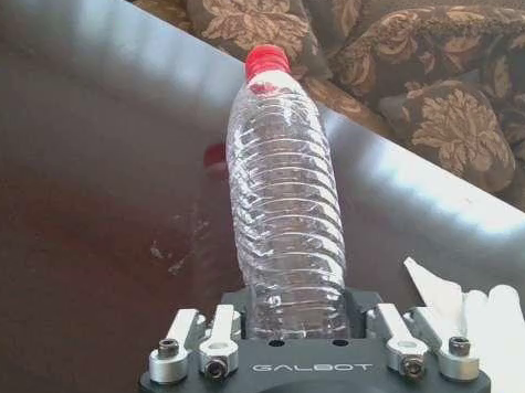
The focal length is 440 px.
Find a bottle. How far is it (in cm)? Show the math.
Pixel: (285, 209)
Edges: (231, 200), (336, 187)
Apparent size = sqrt((336 - 231)^2 + (200 - 187)^2) = 106 px
Physical size: about 6.1 cm
Distance from the camera = focal length * physical size / apparent size = 440 * 6.1 / 106 = 25.3 cm
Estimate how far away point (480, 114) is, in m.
1.270
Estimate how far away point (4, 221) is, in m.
0.208
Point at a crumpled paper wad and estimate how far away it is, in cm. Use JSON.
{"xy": [506, 363], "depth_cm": 26.1}
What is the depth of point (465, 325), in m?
0.290
